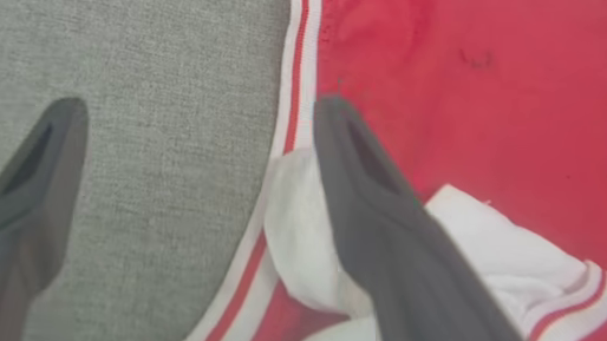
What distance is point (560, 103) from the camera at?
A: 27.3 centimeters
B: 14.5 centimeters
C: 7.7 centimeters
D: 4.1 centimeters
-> A
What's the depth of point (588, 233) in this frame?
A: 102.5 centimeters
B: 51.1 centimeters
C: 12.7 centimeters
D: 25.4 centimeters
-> D
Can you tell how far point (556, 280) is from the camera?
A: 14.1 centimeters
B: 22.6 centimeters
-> B
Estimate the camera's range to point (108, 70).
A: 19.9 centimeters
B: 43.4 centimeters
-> A
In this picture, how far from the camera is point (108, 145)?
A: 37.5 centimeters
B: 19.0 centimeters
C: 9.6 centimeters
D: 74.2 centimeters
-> B
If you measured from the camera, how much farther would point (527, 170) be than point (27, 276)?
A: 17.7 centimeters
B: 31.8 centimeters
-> A
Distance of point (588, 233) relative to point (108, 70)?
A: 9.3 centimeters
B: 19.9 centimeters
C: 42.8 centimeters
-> B
